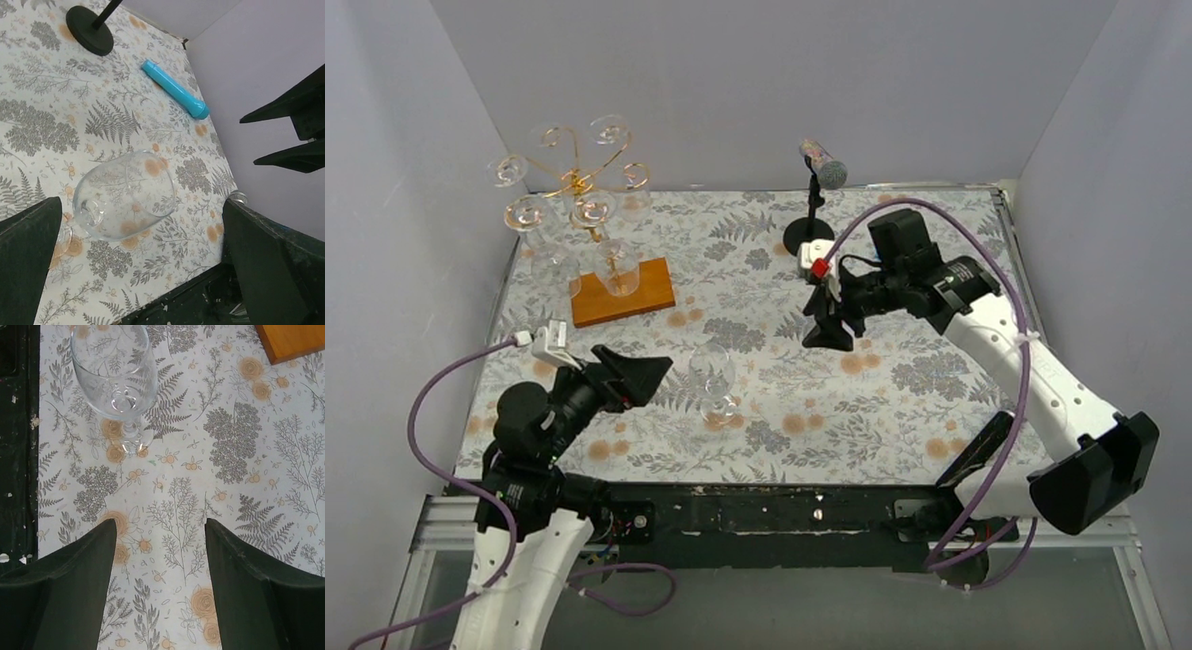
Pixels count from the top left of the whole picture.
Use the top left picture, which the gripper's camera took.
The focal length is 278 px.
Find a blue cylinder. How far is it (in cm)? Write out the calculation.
Location: (175, 88)
Edges: (145, 60), (206, 117)
Apparent size = sqrt((206 - 145)^2 + (117 - 60)^2) = 83 px
Real size: about 23.3 cm
Depth = focal length * real size / apparent size = 278 * 23.3 / 83 = 78.0 cm
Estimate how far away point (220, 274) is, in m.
0.600
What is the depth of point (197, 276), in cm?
54.7
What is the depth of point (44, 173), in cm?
39.3
